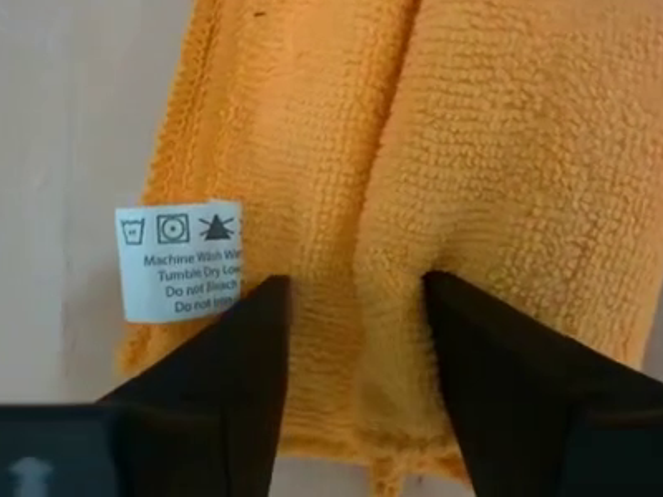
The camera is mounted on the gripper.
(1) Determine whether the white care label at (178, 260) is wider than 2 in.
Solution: No
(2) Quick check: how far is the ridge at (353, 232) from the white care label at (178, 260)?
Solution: roughly 1.5 in
